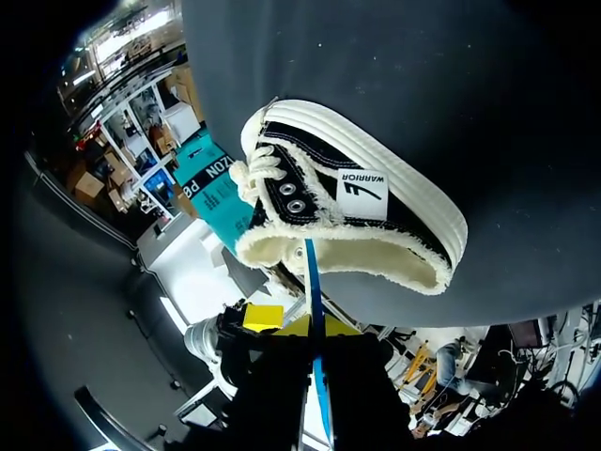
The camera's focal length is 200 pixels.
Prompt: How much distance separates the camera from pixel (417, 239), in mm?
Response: 111 mm

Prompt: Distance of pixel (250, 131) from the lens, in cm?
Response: 17.4 cm

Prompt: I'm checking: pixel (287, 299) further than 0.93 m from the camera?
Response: yes

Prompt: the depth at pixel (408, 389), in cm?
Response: 208.0 cm

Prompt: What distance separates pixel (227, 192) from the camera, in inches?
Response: 16.2 in

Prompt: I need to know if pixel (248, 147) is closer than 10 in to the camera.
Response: yes

